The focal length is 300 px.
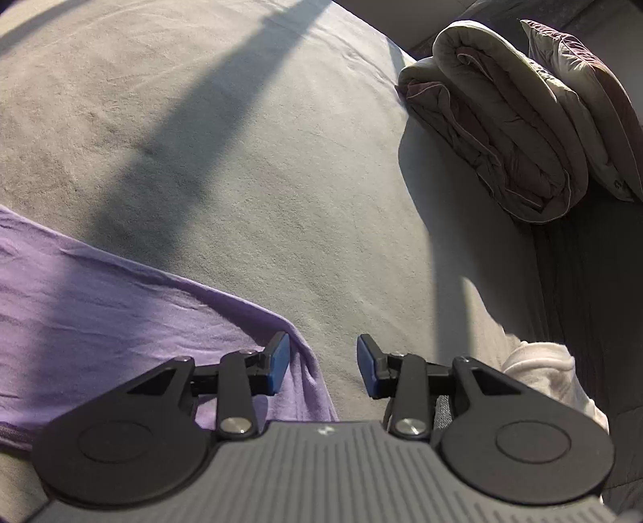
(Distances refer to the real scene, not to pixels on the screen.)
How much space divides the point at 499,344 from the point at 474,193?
0.982 feet

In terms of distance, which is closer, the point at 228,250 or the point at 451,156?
the point at 228,250

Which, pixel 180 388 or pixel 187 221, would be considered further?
pixel 187 221

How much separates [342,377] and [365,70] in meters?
0.55

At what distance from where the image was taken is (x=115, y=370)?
121 millimetres

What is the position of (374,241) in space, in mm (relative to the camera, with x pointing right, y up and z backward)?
(47, 24, -272)

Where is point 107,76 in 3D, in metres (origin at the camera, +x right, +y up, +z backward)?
(-0.197, 0.174, -0.176)

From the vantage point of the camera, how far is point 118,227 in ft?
0.49

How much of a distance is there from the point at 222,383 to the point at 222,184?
16.7cm

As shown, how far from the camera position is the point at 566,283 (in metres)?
0.50

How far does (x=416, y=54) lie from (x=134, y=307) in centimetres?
205.9

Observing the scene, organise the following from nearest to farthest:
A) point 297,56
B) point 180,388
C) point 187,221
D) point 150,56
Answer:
point 180,388 < point 187,221 < point 150,56 < point 297,56

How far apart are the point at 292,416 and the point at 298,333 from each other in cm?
5.3

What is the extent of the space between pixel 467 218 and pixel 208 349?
414 mm

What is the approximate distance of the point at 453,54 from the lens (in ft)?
1.40

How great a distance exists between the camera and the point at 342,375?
0.644 ft

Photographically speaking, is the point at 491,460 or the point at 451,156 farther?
the point at 451,156

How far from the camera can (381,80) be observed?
0.51 meters

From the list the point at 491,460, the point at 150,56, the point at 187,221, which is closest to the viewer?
the point at 491,460

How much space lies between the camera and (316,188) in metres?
0.26

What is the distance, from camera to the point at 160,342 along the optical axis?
0.463 ft

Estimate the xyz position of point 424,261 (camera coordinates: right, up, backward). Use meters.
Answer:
(0.107, 0.007, -0.305)

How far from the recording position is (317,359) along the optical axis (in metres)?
0.19
